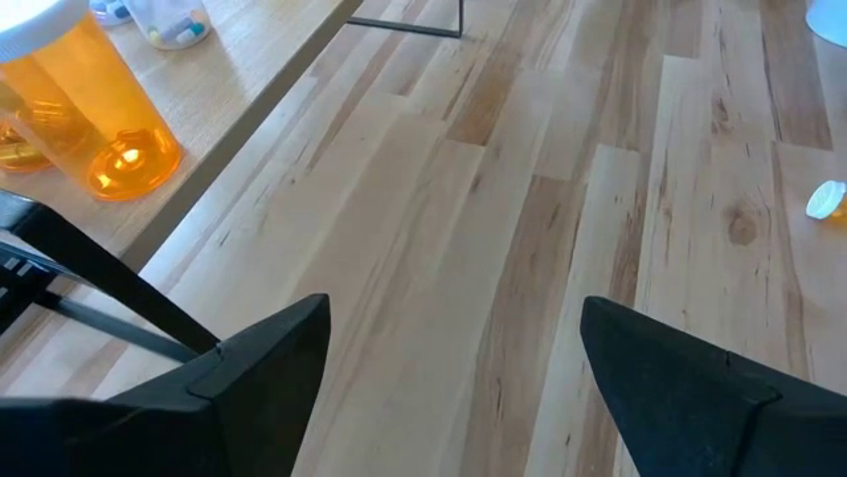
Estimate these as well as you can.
sideways move to the white cap at pixel <825, 200> = 271mm to the right
